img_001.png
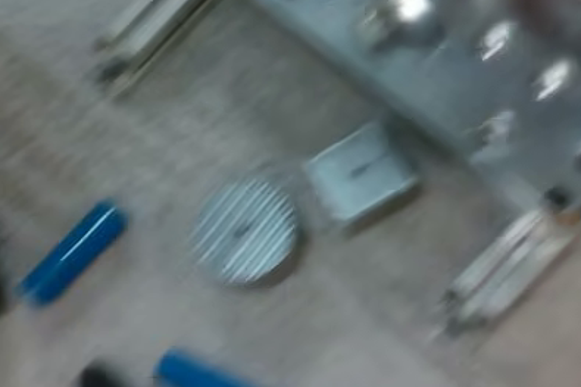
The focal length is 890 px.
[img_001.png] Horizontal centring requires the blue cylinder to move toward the right.
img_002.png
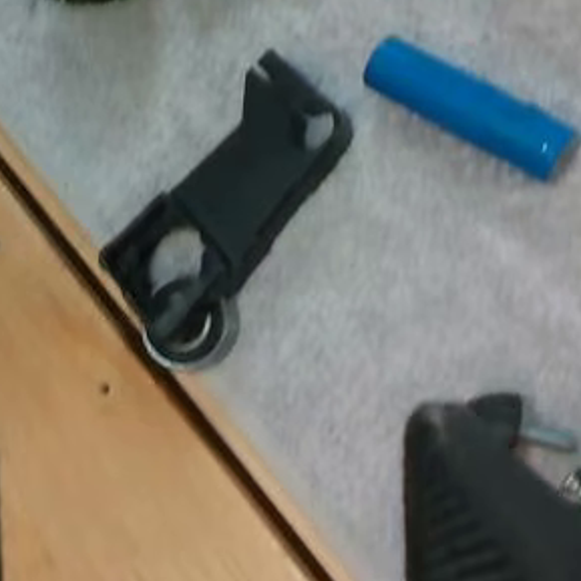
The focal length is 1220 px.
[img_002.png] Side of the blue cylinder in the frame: right.
